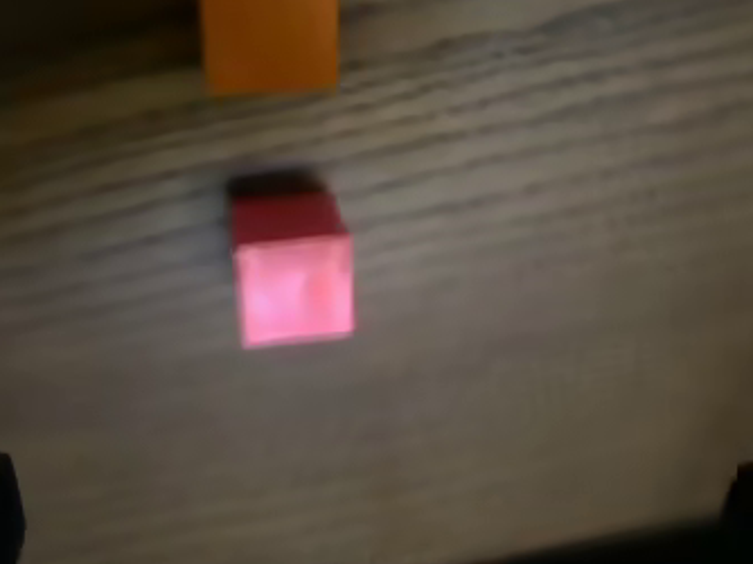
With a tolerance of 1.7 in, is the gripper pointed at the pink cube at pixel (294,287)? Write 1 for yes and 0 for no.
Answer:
1
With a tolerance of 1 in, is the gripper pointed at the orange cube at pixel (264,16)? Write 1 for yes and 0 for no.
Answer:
0
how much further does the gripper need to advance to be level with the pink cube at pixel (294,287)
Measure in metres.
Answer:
~0.067 m.
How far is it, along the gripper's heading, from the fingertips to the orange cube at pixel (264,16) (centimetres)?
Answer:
~6.9 cm.
